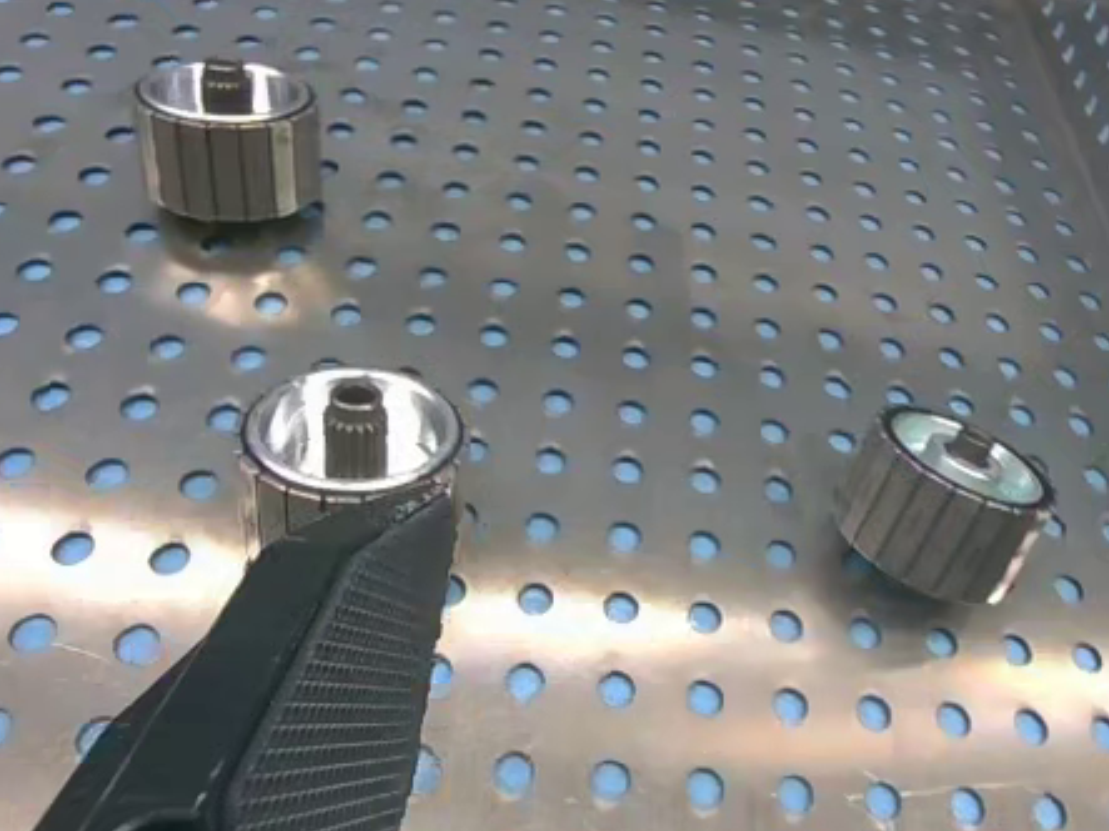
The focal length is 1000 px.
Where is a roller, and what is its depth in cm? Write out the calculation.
Location: (947, 499)
Opposite edges: (851, 458), (1024, 554)
Size in the image = √((1024 - 851)² + (554 - 458)²) = 198 px
Actual size ≈ 3.5 cm
Depth = focal length · actual size / size in the image = 1000 · 3.5 / 198 = 17.7 cm
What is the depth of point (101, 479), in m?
0.17
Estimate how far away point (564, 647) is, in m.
0.17
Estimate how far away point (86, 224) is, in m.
0.21
